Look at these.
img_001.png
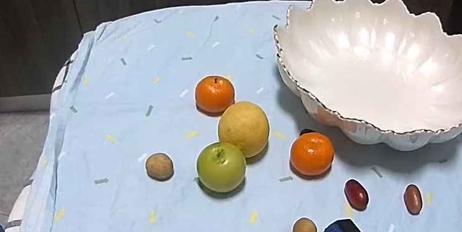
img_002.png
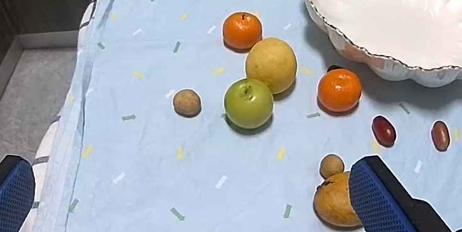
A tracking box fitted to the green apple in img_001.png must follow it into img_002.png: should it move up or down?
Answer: up
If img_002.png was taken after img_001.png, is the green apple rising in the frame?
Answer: yes
